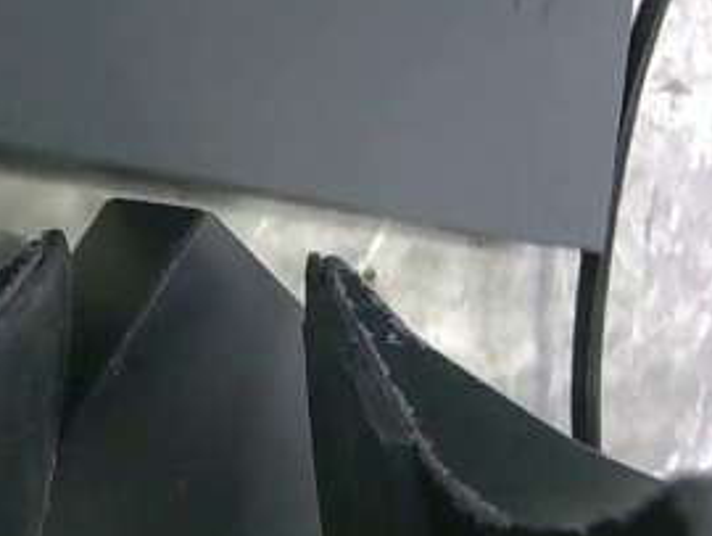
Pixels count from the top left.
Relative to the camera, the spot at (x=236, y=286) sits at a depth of 15.8cm.
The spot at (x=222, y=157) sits 15.1cm from the camera.
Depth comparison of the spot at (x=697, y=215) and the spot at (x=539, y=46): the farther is the spot at (x=697, y=215).
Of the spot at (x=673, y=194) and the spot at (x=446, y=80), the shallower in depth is the spot at (x=446, y=80).
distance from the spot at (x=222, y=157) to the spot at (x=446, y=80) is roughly 5.5cm
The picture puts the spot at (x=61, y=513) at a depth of 13.8cm.
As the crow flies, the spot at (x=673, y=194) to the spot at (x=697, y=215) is 1.8cm.
